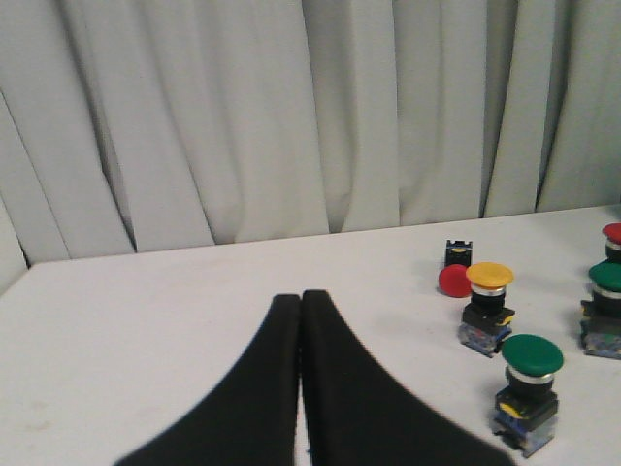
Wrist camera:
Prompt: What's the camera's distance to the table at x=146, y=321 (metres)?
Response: 0.510 metres

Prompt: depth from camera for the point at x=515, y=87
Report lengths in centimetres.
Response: 62.2 centimetres

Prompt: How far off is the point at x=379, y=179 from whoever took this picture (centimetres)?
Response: 65.1 centimetres

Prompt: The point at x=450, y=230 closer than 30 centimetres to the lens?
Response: no

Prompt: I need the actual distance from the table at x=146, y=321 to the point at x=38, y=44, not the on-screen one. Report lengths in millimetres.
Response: 338 millimetres

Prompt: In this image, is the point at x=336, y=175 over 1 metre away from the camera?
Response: no

